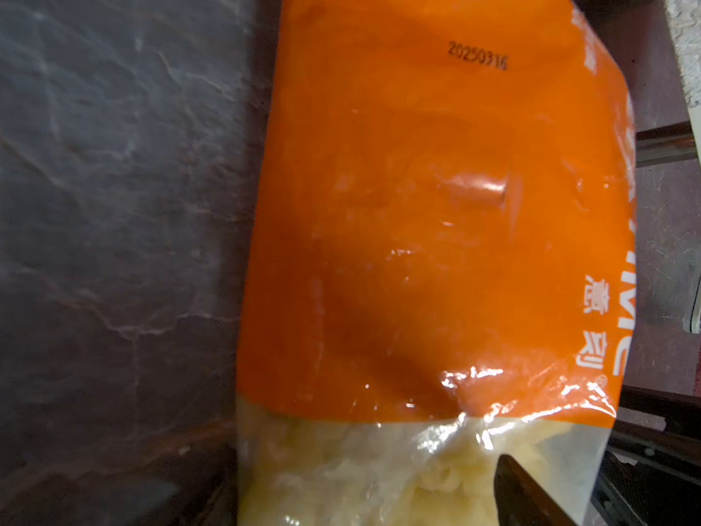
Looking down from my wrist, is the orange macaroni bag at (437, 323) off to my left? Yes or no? no
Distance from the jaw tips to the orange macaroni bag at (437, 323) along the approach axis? 1.5 centimetres
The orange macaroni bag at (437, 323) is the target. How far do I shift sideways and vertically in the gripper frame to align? right: 1.9 centimetres, then up: 3.9 centimetres
